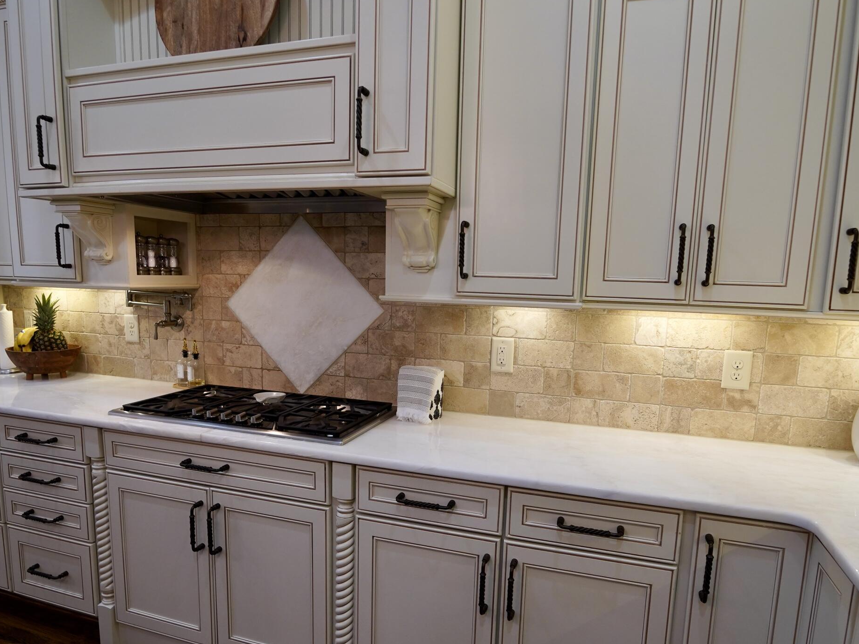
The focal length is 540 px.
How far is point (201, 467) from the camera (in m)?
1.838
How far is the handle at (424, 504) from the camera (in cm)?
162.7
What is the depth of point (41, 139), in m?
1.833
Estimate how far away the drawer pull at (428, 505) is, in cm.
162.7
